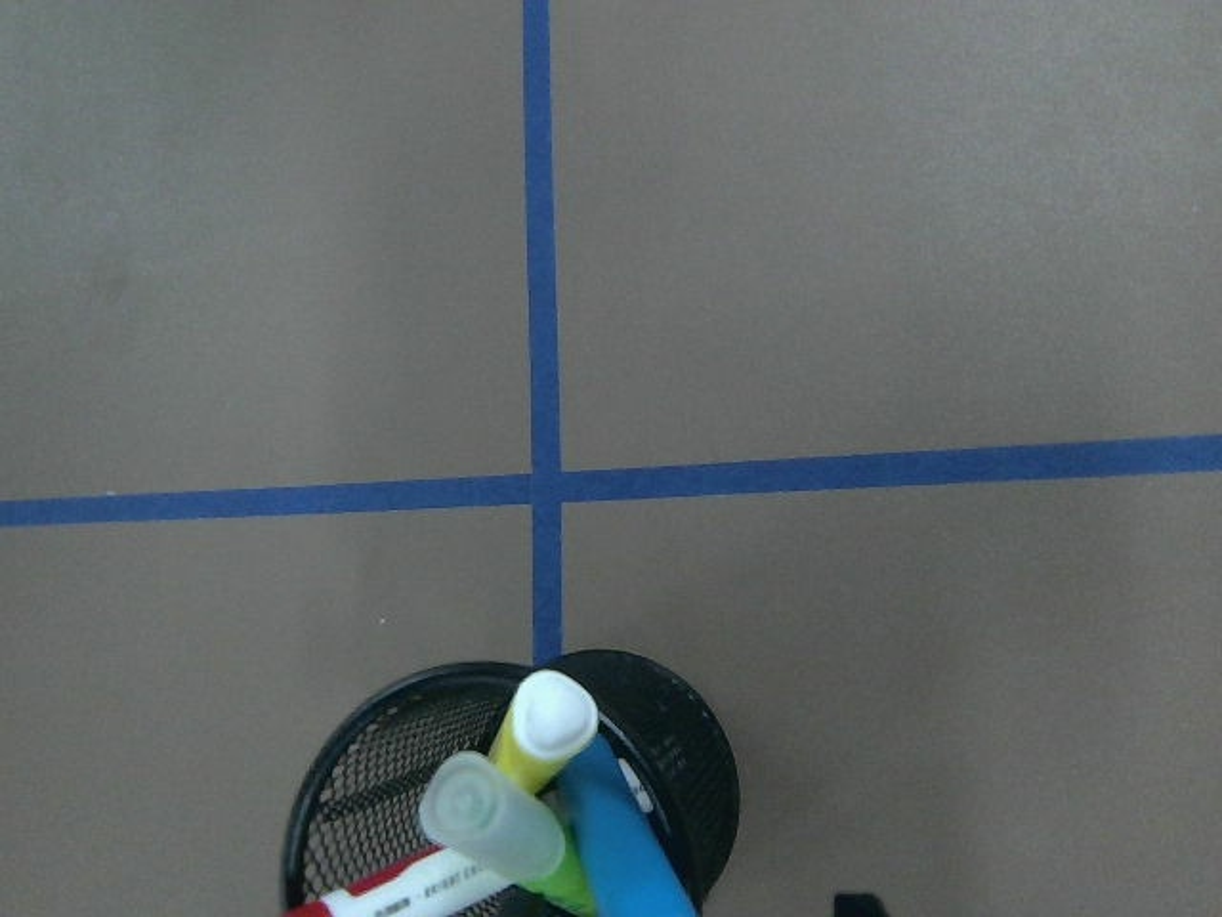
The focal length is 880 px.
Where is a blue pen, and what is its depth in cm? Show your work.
Location: (631, 874)
Opposite edges: (582, 859), (648, 824)
Apparent span = √((648 − 582)² + (859 − 824)²) = 75 px
True span ≈ 1.4 cm
Distance from the camera = focal length × true span ÷ apparent span = 880 × 1.4 ÷ 75 = 16.4 cm
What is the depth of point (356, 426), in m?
0.306
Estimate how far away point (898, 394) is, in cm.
26.1
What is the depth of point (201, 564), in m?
0.315
